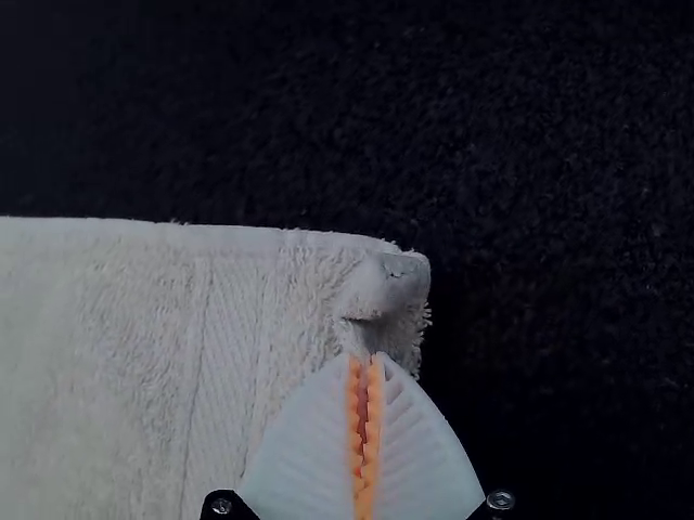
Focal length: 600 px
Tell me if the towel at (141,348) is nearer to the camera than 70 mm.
nope

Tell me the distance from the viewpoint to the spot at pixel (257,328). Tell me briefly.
That's 146 mm.

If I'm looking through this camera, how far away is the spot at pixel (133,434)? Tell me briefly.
Approximately 154 mm.

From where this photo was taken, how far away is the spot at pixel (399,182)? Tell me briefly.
The spot at pixel (399,182) sits about 140 mm away.

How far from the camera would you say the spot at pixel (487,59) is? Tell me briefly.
It's 139 mm away.

